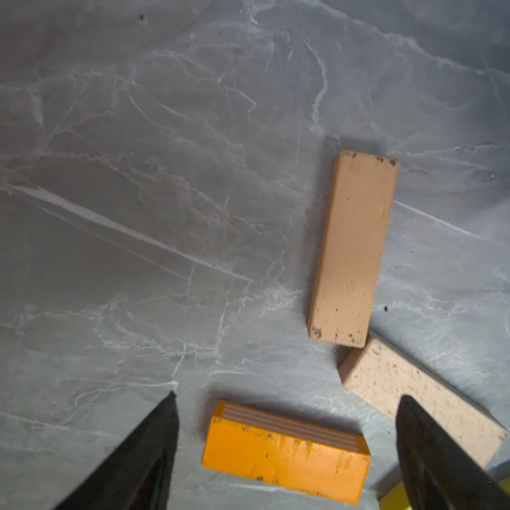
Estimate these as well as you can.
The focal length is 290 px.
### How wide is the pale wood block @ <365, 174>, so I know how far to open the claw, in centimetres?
3.0 centimetres

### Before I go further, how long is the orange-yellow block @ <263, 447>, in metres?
0.085 metres

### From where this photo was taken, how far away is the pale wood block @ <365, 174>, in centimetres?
13.5 centimetres

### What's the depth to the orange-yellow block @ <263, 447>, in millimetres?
148 millimetres

